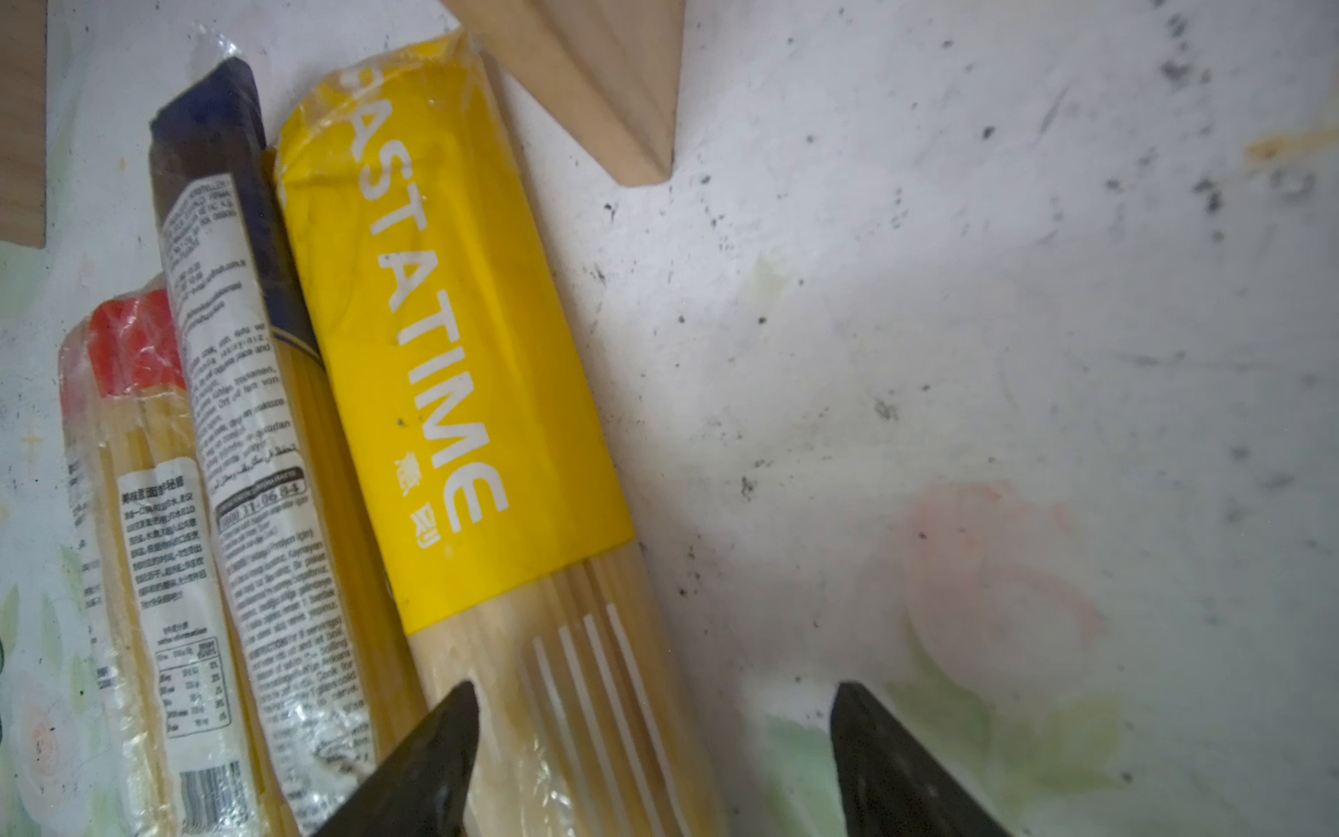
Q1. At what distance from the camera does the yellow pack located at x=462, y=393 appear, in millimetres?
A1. I'd say 109 millimetres.

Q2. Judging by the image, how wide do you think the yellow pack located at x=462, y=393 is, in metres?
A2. Approximately 0.065 metres.

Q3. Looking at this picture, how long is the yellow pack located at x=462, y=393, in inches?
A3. 5.5 inches end to end.

